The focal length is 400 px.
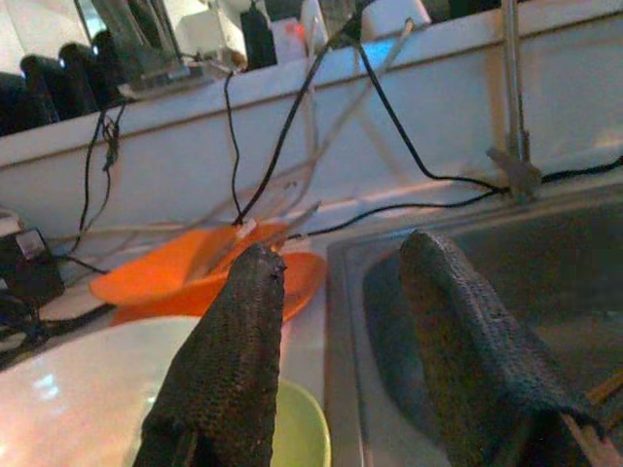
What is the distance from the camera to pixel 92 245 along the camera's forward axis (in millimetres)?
582

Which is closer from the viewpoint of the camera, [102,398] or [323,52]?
[102,398]

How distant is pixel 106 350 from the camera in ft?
0.77

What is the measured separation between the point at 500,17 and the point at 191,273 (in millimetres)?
481

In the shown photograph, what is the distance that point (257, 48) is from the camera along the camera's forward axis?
550mm

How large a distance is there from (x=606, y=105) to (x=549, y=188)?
0.13 metres

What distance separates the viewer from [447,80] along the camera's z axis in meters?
0.51

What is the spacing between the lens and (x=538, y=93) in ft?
1.68

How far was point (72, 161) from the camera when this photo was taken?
1.793 ft

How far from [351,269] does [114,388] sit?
0.27m

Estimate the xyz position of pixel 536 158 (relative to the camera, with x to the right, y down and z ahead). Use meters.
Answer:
(0.313, -0.110, 0.546)

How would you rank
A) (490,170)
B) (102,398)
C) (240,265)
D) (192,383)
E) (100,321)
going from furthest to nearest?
(490,170) → (100,321) → (102,398) → (240,265) → (192,383)

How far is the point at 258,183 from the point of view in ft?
1.76

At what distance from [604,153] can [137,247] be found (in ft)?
2.22

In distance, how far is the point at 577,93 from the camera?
1.681 ft

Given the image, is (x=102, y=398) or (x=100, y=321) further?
(x=100, y=321)

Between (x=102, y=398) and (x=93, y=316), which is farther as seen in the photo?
(x=93, y=316)

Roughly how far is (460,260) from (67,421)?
23.3 cm

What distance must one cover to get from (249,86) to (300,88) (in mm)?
66

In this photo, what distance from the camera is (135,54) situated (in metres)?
0.58

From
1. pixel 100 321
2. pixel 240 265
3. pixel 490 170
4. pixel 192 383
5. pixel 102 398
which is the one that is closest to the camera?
pixel 192 383

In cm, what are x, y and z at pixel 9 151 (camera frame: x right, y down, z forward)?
(-41.8, -11.7, 53.4)

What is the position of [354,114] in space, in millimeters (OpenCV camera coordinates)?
(55, -164, 526)
